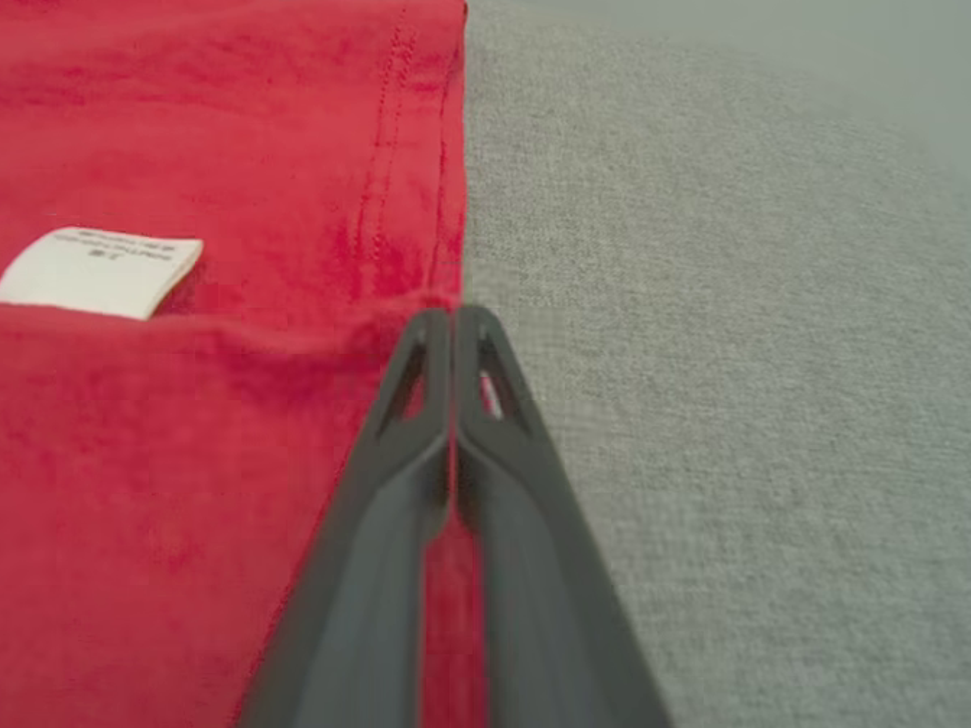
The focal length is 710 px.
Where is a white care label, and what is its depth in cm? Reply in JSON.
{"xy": [88, 270], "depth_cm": 13.3}
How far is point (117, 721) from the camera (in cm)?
9.3
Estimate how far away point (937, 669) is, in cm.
12.6
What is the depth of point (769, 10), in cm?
57.5
